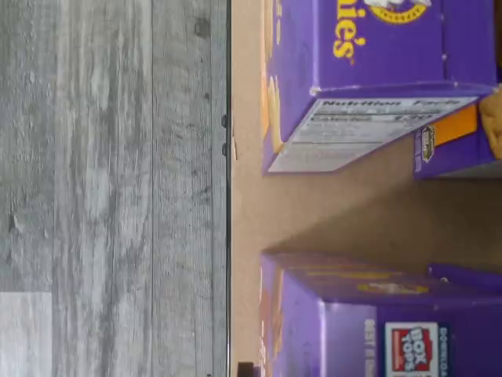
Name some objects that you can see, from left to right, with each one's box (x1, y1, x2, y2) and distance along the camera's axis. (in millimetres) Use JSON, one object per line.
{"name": "purple cracker box", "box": [260, 254, 502, 377], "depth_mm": 112}
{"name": "purple cracker box", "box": [261, 0, 497, 173], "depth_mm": 114}

